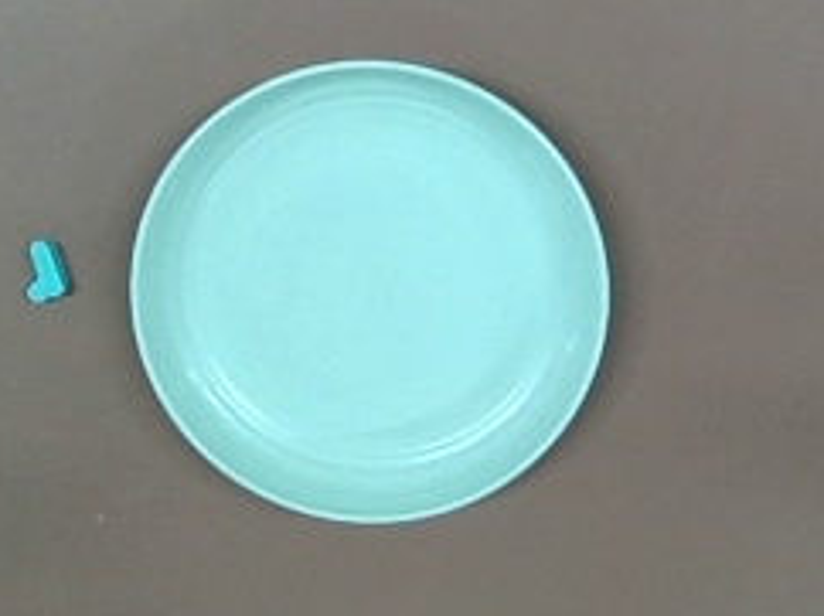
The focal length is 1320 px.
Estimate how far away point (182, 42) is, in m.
0.556
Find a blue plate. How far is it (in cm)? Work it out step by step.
Location: (366, 273)
Opposite edges: (134, 292), (607, 292)
Size in pixels = 607 - 134 = 473 px
Actual size ≈ 19.8 cm
Depth = focal length * actual size / size in pixels = 1320 * 19.8 / 473 = 55.3 cm
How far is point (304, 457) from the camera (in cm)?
57.7
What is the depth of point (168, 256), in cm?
55.5
